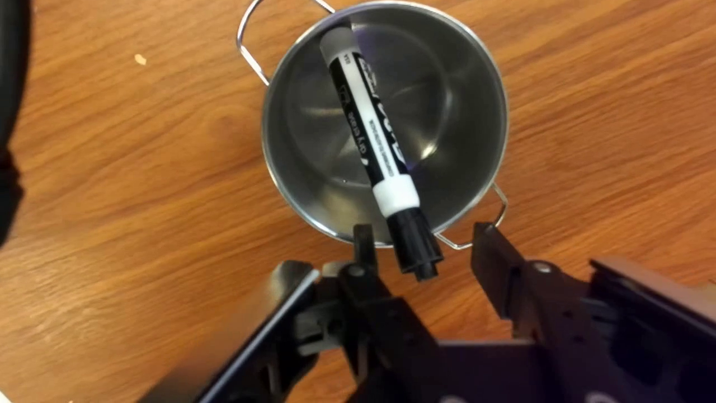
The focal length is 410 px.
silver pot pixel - (475, 101)
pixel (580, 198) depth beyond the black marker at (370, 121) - 8.0 centimeters.
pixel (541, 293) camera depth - 10.2 centimeters.
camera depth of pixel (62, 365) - 25.8 centimeters.
